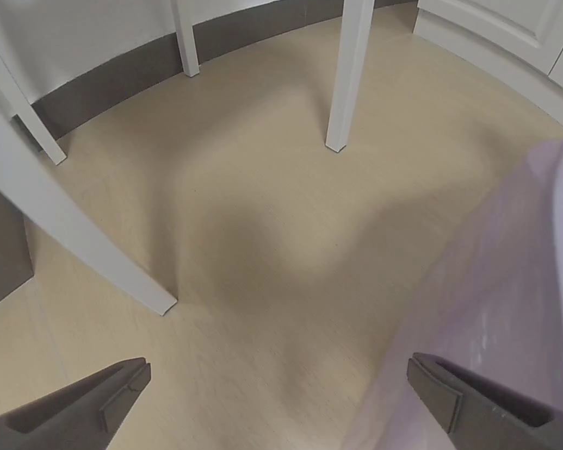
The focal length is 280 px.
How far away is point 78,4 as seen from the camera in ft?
1.08

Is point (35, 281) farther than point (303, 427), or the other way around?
point (35, 281)

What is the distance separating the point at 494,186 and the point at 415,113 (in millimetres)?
199

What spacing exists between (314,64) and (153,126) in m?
0.37

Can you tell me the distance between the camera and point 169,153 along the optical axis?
427 millimetres

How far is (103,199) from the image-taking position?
381 mm

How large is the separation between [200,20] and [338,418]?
28.34 inches

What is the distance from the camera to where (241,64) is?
57.6 cm

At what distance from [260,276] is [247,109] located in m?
0.32

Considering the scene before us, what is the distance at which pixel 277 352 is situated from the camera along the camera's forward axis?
0.28m

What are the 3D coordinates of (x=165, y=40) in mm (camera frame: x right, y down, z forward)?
(-235, -378, 484)

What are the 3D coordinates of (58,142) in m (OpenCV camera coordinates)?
(-0.442, -0.164, 0.453)

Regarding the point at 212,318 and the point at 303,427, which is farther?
the point at 212,318

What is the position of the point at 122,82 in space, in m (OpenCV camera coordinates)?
(-0.321, -0.289, 0.484)

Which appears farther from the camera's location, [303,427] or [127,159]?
[127,159]

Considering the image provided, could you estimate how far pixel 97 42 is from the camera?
400 mm

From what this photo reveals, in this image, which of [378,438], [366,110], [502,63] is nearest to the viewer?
[378,438]

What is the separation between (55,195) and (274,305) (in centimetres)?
23.8

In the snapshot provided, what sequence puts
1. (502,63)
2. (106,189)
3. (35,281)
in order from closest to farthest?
(35,281) → (106,189) → (502,63)

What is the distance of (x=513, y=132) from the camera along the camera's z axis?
1.569ft

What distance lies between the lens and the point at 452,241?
0.35 metres

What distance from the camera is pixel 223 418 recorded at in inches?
9.57

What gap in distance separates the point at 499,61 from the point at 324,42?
47.0 cm
